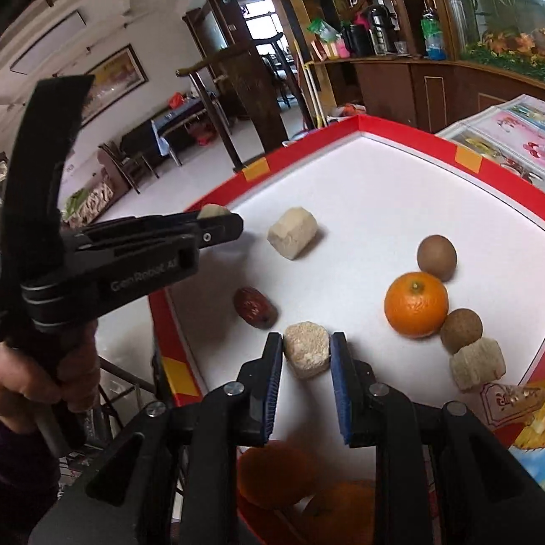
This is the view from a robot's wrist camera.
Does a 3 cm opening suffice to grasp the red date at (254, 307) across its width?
yes
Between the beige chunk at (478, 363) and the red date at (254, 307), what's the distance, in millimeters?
115 mm
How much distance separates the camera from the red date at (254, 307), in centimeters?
14.0 cm
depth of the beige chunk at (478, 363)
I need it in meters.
0.085 m
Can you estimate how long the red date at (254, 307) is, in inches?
1.1 in
